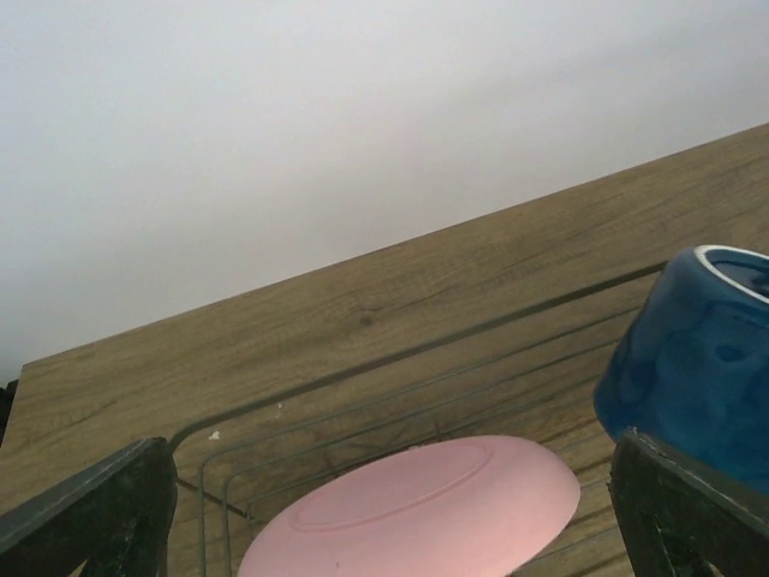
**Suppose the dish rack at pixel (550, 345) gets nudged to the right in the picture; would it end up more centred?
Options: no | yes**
no

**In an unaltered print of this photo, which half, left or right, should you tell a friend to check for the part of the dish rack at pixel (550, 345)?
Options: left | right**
right

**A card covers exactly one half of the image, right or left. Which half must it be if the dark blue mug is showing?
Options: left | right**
left

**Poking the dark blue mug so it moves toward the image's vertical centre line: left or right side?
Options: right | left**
right

